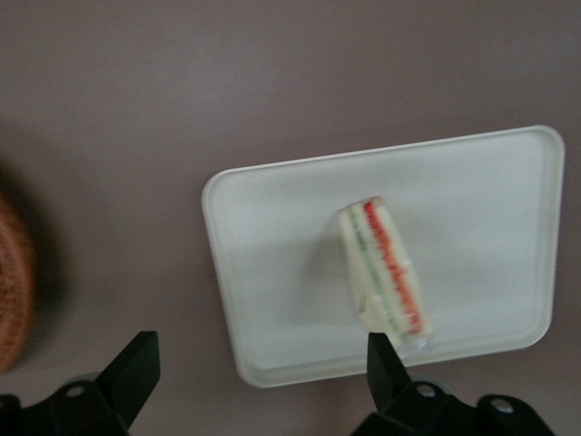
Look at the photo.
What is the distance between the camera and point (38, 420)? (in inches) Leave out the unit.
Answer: 3.9
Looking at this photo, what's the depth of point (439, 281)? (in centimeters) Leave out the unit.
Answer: 40.7
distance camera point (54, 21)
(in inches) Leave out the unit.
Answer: 12.7
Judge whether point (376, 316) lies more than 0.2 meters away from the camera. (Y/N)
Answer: Y
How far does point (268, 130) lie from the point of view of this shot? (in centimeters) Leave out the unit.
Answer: 35.6
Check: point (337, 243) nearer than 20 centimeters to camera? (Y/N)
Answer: N
